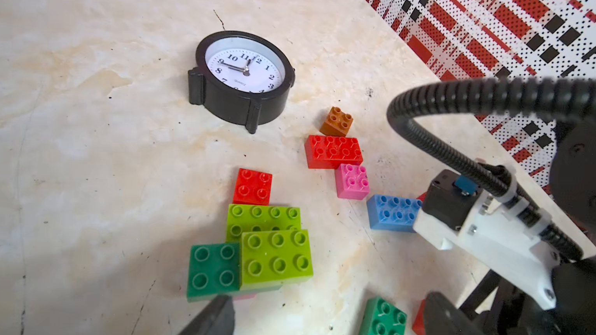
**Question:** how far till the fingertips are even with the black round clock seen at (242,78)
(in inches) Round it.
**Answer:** 9 inches.

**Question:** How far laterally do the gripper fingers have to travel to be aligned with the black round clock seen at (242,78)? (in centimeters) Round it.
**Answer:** About 10 centimeters to the left.

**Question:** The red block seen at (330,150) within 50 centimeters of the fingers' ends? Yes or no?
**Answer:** Yes.

